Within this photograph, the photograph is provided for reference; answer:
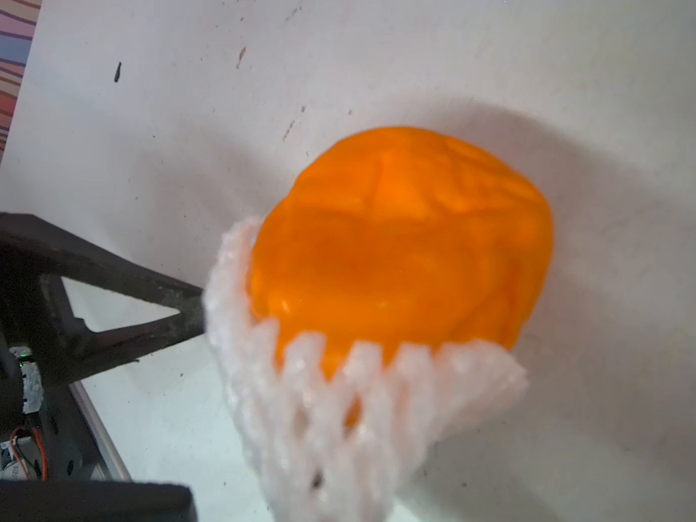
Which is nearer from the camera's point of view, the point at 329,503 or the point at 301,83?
the point at 329,503

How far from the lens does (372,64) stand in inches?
5.50

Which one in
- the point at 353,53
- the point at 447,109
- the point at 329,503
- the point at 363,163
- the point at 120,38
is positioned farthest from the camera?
the point at 120,38

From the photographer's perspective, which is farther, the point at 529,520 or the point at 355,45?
the point at 355,45

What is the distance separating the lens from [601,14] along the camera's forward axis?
104 millimetres

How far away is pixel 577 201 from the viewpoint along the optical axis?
0.102 meters

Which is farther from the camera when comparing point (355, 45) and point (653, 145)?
point (355, 45)

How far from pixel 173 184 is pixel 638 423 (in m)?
0.226

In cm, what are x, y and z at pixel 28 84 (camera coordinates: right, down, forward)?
(-32.8, -16.9, 33.3)

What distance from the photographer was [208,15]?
0.646 ft

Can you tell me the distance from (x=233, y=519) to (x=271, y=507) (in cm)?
11.6

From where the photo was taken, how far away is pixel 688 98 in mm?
94

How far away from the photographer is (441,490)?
0.115 metres

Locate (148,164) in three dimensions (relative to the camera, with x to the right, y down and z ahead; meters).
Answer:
(-0.130, -0.058, 0.214)

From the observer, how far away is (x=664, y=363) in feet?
0.299

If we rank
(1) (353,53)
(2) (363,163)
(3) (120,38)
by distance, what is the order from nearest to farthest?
(2) (363,163)
(1) (353,53)
(3) (120,38)

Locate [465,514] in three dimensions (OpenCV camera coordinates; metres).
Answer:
(0.038, 0.077, 0.111)

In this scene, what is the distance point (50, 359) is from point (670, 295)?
0.213 m

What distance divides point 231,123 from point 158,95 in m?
0.078

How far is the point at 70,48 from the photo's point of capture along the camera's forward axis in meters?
0.290

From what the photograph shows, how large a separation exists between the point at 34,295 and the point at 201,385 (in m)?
0.082

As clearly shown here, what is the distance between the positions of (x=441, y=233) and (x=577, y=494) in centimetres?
8.2

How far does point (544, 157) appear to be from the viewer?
10.7cm
